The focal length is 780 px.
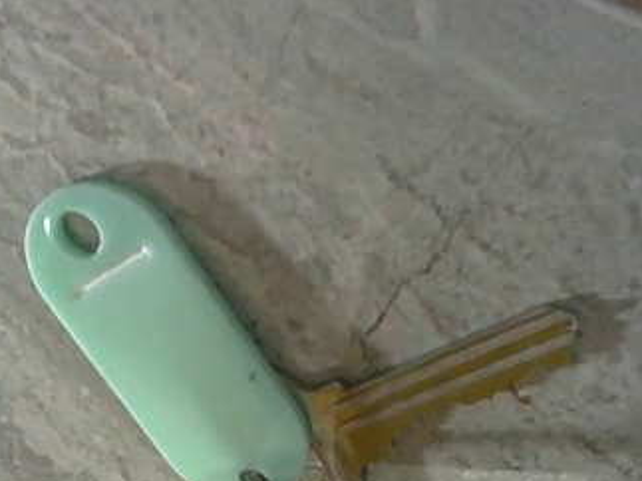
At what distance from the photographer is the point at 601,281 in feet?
0.273

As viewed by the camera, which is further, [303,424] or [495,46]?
[303,424]

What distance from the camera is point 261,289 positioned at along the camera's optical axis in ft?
0.307

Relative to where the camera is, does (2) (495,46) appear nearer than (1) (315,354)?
Yes

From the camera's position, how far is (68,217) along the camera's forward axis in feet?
0.308

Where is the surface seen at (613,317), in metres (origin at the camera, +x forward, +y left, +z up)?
(0.085, -0.031, -0.008)

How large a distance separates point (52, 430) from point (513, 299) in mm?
70

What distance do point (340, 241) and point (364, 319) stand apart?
1.0 centimetres

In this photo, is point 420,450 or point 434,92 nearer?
point 434,92

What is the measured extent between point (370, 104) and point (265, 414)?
0.042m

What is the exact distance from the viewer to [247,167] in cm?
8.7

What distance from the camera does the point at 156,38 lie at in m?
0.083

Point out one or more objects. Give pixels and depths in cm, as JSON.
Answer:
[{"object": "mint-tagged key", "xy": [452, 370], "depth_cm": 9.1}]

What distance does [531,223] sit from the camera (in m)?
0.082

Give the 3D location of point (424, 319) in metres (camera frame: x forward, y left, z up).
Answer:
(0.090, -0.012, -0.009)

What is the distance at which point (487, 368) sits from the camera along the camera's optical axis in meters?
0.090

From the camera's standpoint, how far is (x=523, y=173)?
0.263 feet

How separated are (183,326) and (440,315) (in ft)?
0.101
